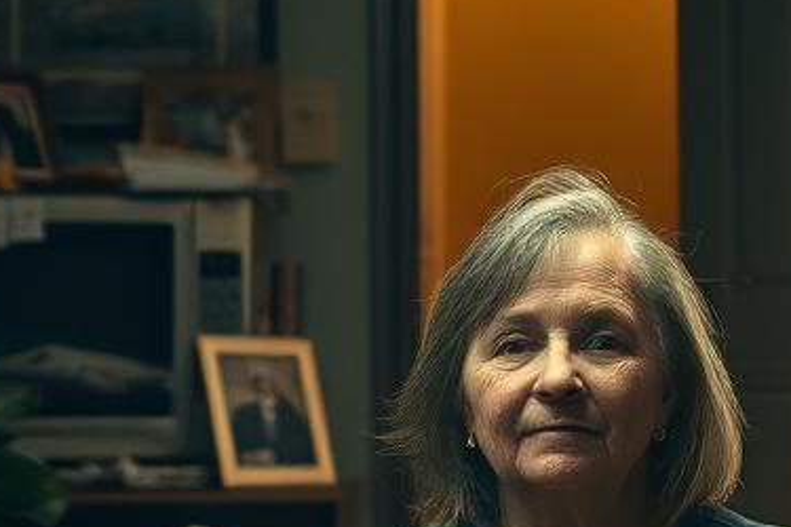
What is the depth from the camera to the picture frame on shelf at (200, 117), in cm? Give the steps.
Opposite edges: (140, 117), (279, 117)
True size across the line of sight ~ 29.2 cm
Size in pixels = 279 - 140 = 139 px
Focal length ~ 2210 px
Depth = focal length * true size / size in pixels = 2210 * 29.2 / 139 = 464.3 cm
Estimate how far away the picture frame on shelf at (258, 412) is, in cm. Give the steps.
Opposite edges: (265, 336), (265, 488)
True size across the line of sight ~ 29.4 cm
Size in pixels = 488 - 336 = 152 px
Depth = focal length * true size / size in pixels = 2210 * 29.4 / 152 = 427.5 cm
